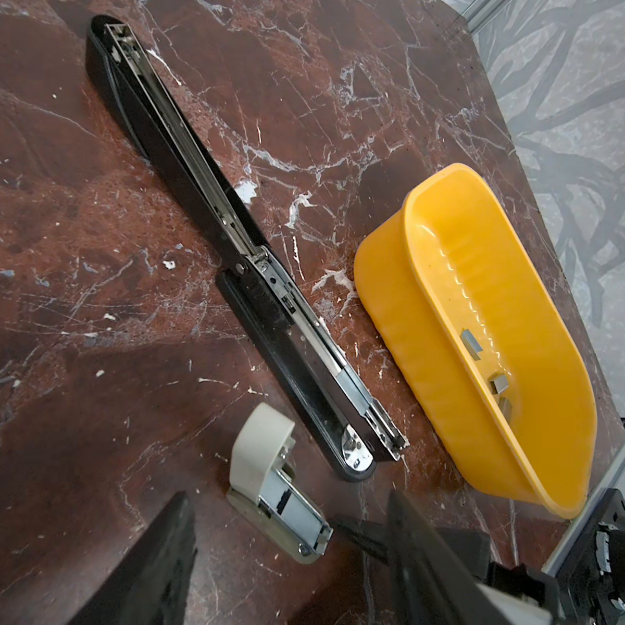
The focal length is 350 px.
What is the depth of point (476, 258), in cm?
34.1
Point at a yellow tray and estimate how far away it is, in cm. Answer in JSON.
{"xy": [445, 276], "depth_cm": 34.8}
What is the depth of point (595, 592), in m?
0.32
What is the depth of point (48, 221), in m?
0.17
